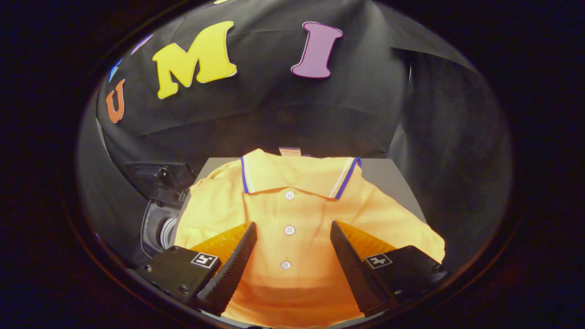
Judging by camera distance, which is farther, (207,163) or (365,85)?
(365,85)

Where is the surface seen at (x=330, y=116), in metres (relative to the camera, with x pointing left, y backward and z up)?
(-0.140, -0.572, 0.239)

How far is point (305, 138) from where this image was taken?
2.116ft

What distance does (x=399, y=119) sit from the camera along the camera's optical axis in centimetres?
45.2

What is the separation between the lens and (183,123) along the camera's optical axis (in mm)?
492

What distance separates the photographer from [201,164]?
0.675 metres

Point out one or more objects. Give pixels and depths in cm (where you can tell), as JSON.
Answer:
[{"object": "collar", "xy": [299, 175]}, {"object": "top button", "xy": [289, 195]}, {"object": "small label", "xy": [289, 151]}, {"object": "grey tabletop", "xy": [388, 178], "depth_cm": 23.7}, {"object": "orange polo shirt", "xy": [311, 214]}, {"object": "lowest button", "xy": [286, 265]}]

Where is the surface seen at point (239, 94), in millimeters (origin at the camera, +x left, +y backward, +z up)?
(214, -462, 308)

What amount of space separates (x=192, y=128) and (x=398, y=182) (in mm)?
767

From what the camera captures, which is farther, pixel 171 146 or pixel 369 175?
pixel 171 146

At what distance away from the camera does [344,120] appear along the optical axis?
1.901ft

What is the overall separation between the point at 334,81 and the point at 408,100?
303 millimetres

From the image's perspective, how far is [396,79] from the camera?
1.243 feet

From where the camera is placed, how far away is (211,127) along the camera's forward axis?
0.540 m

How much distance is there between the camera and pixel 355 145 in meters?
0.652

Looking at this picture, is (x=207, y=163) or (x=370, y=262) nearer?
(x=370, y=262)

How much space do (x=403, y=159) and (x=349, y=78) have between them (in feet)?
1.385

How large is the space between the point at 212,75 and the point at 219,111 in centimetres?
18.1
